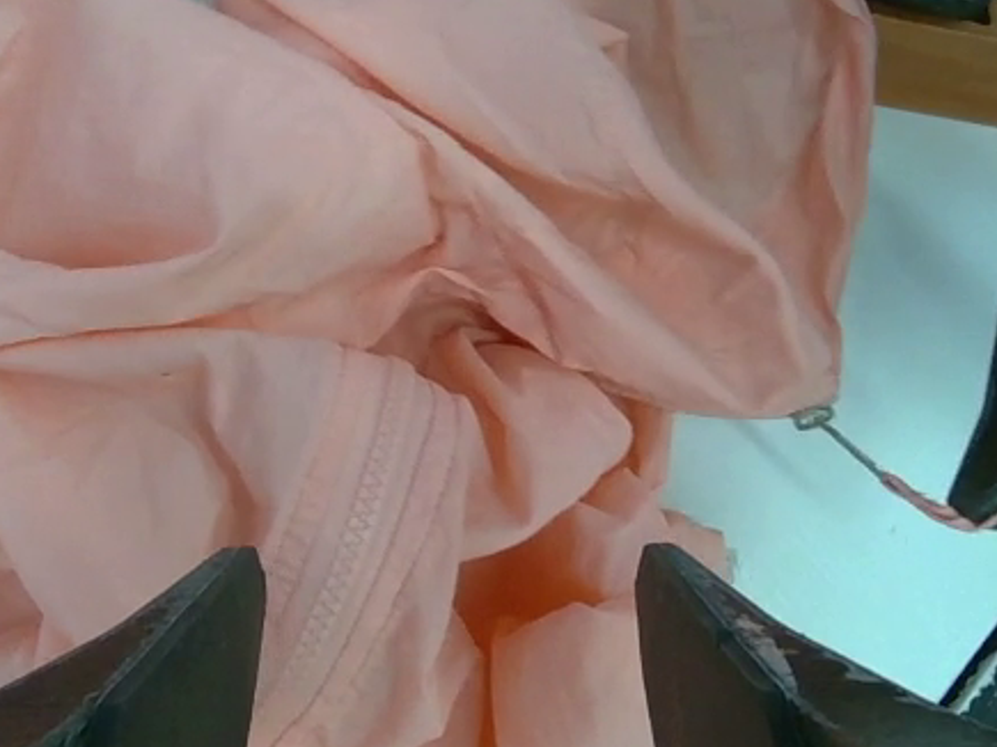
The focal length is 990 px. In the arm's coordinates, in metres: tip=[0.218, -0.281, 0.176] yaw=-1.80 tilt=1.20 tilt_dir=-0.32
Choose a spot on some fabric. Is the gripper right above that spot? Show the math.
Fabric: at (44, 282)
Where the gripper would land: (371, 629)
Error right in the picture ≈ -0.073 m
Error up in the picture ≈ 0.067 m
Picture right, in the arm's axes = (cos(yaw), sin(yaw)) = (cos(-1.80), sin(-1.80)) = (-0.227, -0.974)
Picture up, in the arm's axes = (-sin(yaw), cos(yaw)) = (0.974, -0.227)
Move = error right × picture right + error up × picture up = -0.073 × (-0.227, -0.974) + 0.067 × (0.974, -0.227) = (0.082, 0.056) m
New position = tip + move = (0.218, -0.281) + (0.082, 0.056) = (0.300, -0.225) m
Length of the move = √(0.082² + 0.056²) = 0.099 m
Lined up (within 0.02 m)? 0.099 ≥ 0.02, so no
